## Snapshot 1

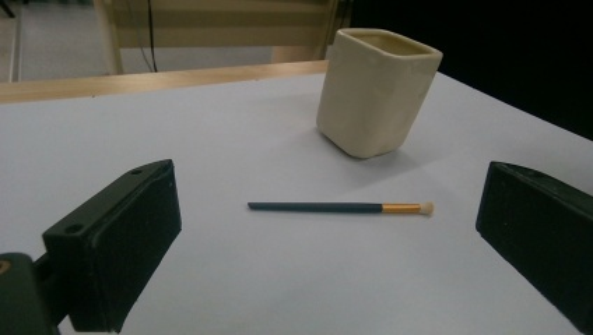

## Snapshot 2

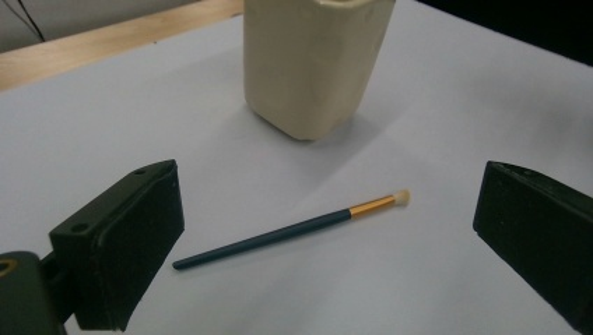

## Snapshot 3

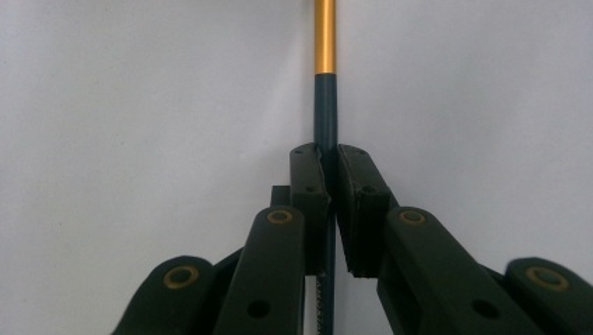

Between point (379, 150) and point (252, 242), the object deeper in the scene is point (379, 150).
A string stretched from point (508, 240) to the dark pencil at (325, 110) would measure 9 centimeters.
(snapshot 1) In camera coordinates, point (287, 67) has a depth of 55 centimeters.
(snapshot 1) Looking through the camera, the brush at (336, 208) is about 25 centimeters away.
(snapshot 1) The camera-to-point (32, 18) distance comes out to 237 centimeters.
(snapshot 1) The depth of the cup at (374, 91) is 26 centimeters.
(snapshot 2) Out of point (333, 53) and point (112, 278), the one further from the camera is point (333, 53).
